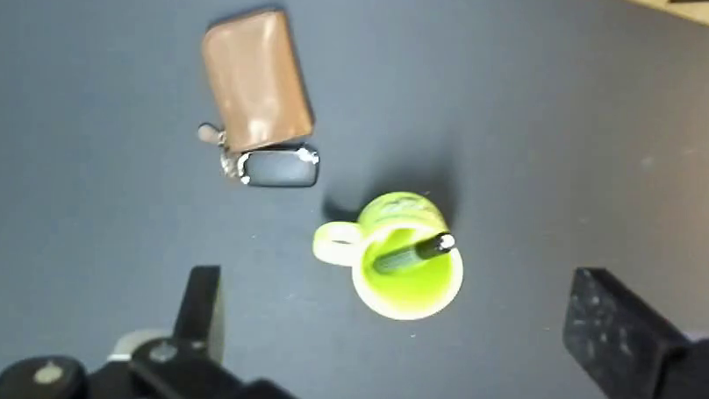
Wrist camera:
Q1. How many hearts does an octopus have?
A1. Three hearts

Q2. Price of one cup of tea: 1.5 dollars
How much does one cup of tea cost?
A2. One cup of tea costs 1.5 dollars.

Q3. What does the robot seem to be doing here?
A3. It seems to be handling the mug with the pen-like object in it, though whether it is picking something up or has just put it down isn't clear.

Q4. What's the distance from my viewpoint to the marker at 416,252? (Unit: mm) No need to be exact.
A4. I'd estimate 533 mm.

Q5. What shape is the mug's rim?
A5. The mug's rim is round.

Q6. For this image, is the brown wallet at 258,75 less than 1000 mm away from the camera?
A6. yep

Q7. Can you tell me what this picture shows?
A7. A gripper's two dark fingers are over a dark grey surface with a yellow-green mug holding a dark pen-like object, and a brown leather pouch with a key fob beside it.

